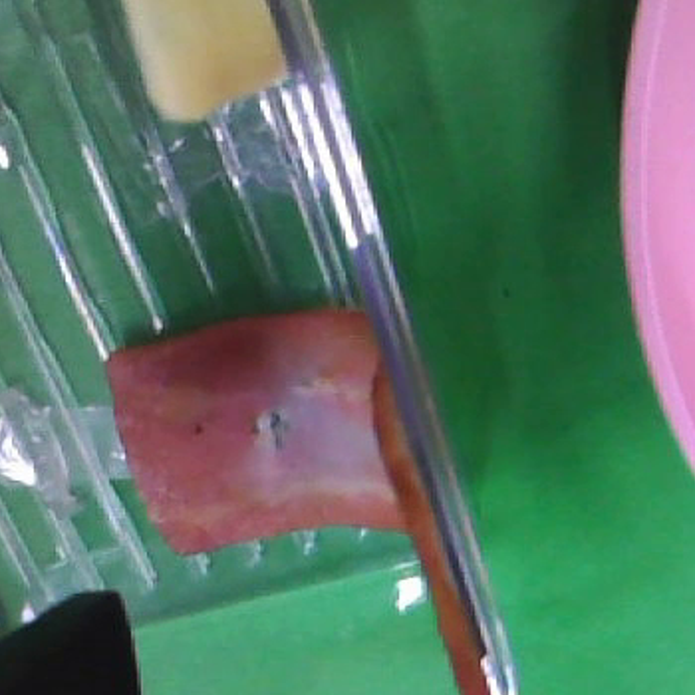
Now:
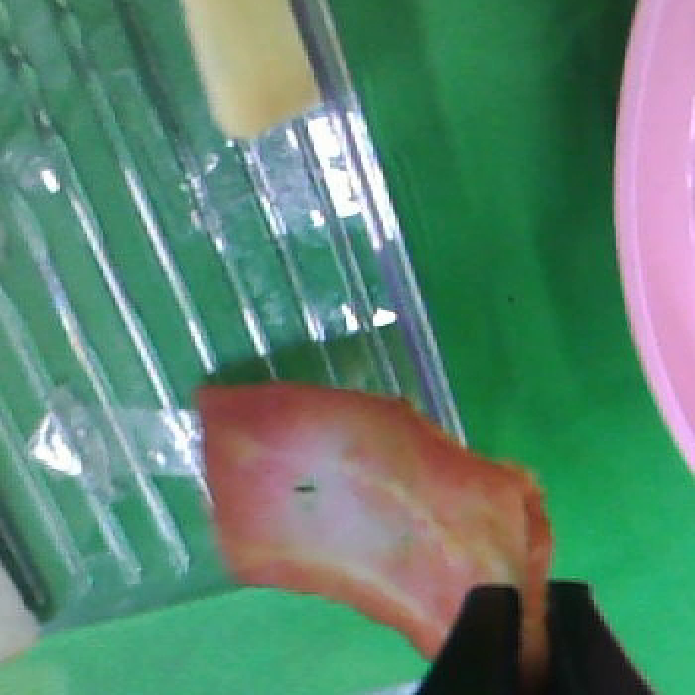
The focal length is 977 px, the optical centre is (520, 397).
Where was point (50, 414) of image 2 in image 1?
[2, 418]
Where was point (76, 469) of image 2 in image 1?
[31, 479]
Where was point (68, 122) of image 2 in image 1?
[21, 93]
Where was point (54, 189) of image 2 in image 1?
[6, 168]
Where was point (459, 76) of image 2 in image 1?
[450, 46]
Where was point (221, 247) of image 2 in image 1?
[189, 232]
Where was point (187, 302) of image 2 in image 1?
[151, 294]
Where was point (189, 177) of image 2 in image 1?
[153, 155]
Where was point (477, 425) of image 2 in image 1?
[468, 431]
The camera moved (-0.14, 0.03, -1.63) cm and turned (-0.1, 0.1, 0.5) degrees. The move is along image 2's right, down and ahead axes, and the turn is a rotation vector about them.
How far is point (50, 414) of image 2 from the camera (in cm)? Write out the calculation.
In image 1: (2, 418)
Lens distortion: small
Without the rotation = (2, 418) rotated by (0.1, -0.1, -0.5) degrees = (0, 421)
Shift in x = 0 − 50 = -50 px
Pixels from centre = 0 − 520 = -520 px
Depth = (focal length × move right − pixels from centre × move ahead) ÷ shift = (977 × (-0.14) − (-520) × (-1.63)) ÷ (-50) = (-136.78 − 847.6) ÷ (-50) = -984.38 ÷ (-50) = 19.7 cm
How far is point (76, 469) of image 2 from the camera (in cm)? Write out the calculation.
In image 1: (31, 479)
Lens distortion: small
Without the rotation = (31, 479) rotated by (0.1, -0.1, -0.5) degrees = (30, 482)
Shift in x = 30 − 76 = -46 px
Pixels from centre = 30 − 520 = -490 px
Depth = (focal length × move right − pixels from centre × move ahead) ÷ shift = (977 × (-0.14) − (-490) × (-1.63)) ÷ (-46) = (-136.78 − 798.7) ÷ (-46) = -935.48 ÷ (-46) = 20.3 cm
